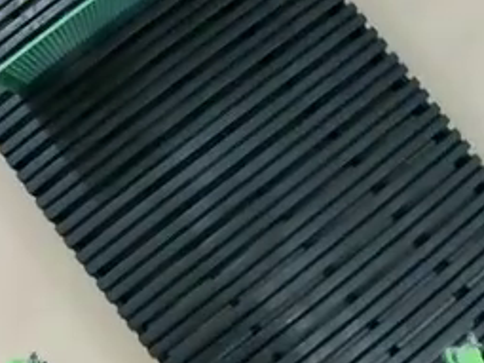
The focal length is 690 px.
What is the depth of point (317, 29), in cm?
32.5
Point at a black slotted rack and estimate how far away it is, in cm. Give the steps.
Location: (238, 158)
Opposite edges: (70, 246), (356, 12)
Size in the image = √((356 − 70)² + (246 − 12)²) = 370 px
Physical size ≈ 17.7 cm
Distance = focal length × physical size / size in the image = 690 × 17.7 / 370 = 33.0 cm
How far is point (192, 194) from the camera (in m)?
0.31
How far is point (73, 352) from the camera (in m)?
0.31
